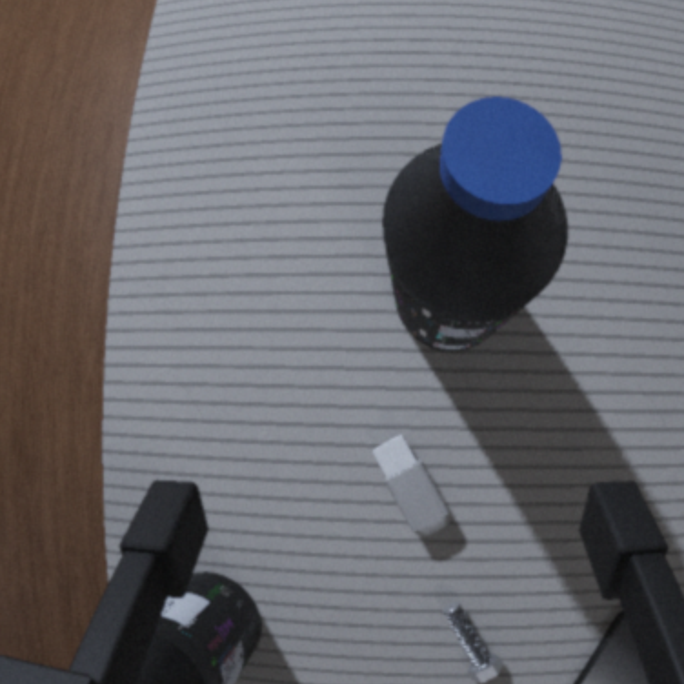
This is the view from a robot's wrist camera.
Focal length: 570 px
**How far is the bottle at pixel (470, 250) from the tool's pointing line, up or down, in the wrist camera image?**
26 millimeters up

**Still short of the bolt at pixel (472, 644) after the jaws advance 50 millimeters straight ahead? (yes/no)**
yes

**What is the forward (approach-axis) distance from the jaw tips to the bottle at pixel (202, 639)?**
84 millimeters

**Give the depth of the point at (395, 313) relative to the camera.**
334 millimeters

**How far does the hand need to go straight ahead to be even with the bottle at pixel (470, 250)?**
84 millimeters

